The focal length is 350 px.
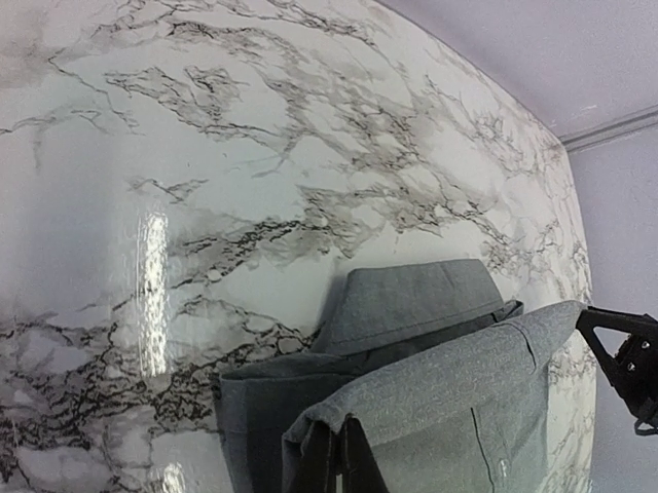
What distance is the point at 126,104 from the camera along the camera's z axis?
0.424 ft

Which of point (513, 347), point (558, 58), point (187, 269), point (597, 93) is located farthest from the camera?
point (597, 93)

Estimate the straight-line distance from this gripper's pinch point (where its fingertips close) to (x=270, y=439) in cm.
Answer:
6.2

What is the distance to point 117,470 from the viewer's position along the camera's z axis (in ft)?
0.34

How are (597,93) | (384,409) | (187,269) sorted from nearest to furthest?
1. (384,409)
2. (187,269)
3. (597,93)

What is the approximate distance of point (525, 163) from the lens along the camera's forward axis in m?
0.39

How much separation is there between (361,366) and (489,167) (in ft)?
0.81

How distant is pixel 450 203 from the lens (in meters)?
0.26

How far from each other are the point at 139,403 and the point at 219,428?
37 mm

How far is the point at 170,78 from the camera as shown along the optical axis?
14.3cm

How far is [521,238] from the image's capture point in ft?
1.09

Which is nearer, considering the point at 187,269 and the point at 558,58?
the point at 187,269

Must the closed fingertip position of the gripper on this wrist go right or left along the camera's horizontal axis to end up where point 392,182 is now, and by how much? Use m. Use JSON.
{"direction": "right", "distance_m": 0.036}

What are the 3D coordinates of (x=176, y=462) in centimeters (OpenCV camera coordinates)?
(-6.7, 8.8, 11.7)

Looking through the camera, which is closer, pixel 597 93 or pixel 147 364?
pixel 147 364

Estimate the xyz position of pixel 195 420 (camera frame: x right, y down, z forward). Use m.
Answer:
(-0.059, 0.071, 0.127)

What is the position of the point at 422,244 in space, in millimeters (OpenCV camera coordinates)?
(58, -6, 229)

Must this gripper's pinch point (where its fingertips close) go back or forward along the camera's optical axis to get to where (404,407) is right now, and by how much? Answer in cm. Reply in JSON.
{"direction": "forward", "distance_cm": 2.2}

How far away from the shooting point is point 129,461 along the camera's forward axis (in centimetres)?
10.6

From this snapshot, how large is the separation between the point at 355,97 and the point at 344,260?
113 millimetres

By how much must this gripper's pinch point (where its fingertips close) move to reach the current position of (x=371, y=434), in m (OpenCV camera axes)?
(0.011, 0.008, 0.013)

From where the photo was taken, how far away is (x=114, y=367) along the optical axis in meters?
0.11

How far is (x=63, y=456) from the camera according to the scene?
90mm

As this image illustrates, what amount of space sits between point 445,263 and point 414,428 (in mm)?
142

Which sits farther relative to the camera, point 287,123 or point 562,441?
point 562,441

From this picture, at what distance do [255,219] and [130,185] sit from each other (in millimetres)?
61

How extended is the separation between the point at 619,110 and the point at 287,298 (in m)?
0.69
